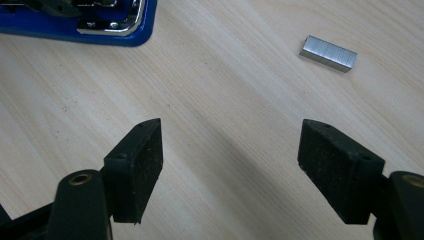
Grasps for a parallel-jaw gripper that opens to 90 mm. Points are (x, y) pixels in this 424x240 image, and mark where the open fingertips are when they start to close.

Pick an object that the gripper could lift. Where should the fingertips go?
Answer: [[317, 76], [334, 34]]

